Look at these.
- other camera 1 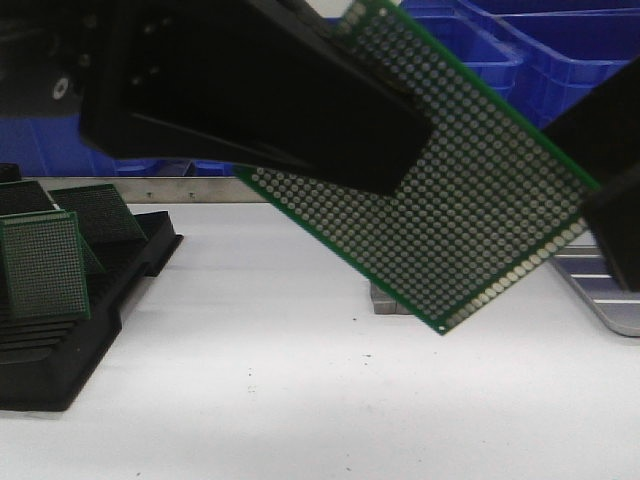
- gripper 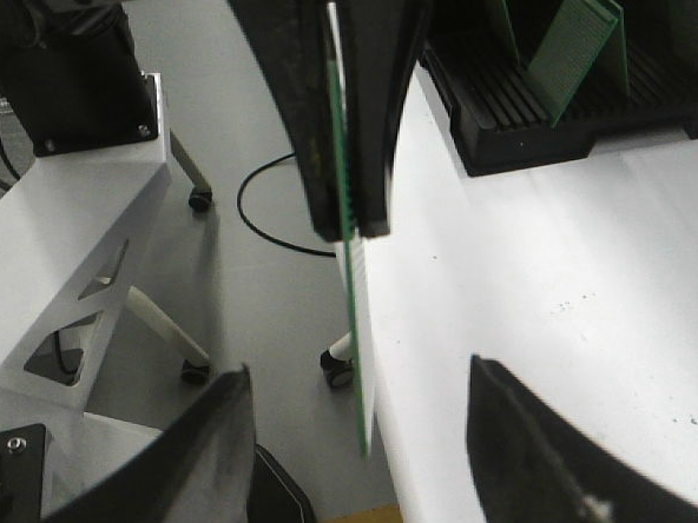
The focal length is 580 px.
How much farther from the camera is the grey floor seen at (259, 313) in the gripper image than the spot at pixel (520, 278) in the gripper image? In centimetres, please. 90.1 centimeters
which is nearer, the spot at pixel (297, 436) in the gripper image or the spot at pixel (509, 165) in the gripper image The spot at pixel (509, 165) in the gripper image
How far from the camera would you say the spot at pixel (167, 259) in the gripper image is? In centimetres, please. 136.9 centimeters
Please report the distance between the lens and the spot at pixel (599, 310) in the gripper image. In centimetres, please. 36.1 centimeters
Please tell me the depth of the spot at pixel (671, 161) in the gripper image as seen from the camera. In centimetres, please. 43.6 centimeters
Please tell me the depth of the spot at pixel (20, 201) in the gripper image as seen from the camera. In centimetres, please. 45.0 centimeters
